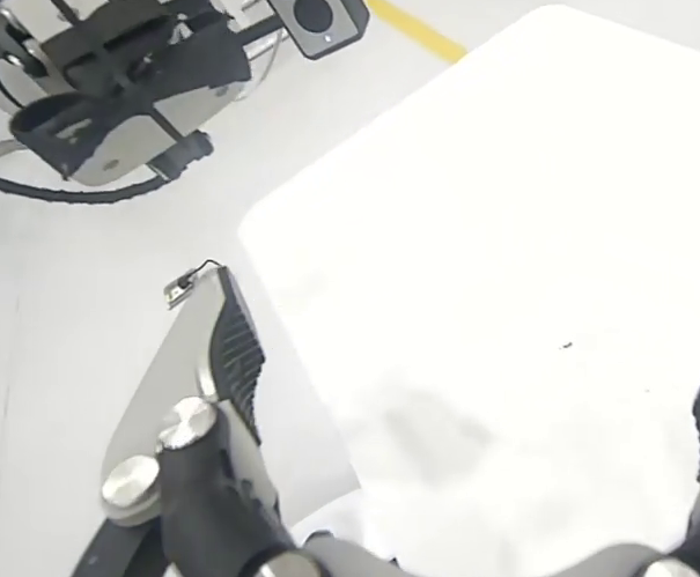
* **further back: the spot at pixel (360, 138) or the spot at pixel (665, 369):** the spot at pixel (360, 138)
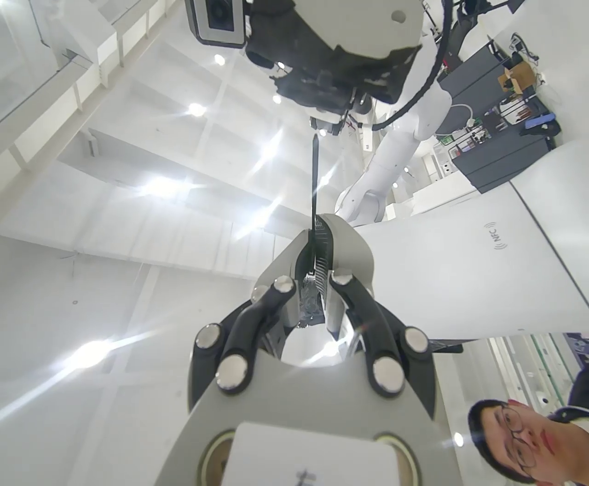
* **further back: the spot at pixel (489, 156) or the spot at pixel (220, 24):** the spot at pixel (489, 156)
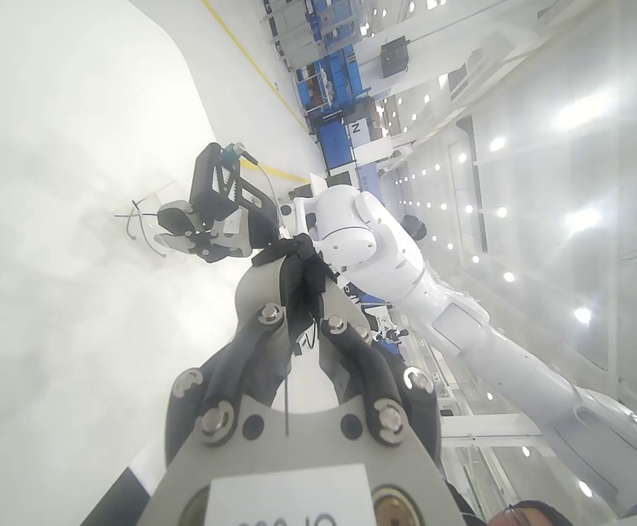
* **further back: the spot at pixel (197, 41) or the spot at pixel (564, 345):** the spot at pixel (564, 345)
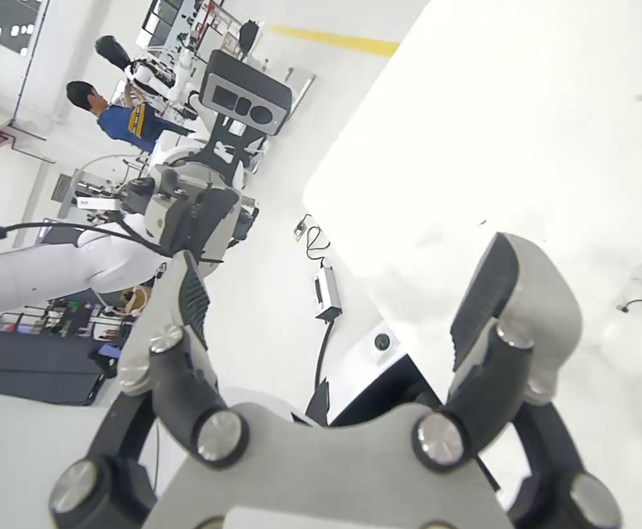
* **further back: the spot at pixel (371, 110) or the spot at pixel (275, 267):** the spot at pixel (275, 267)
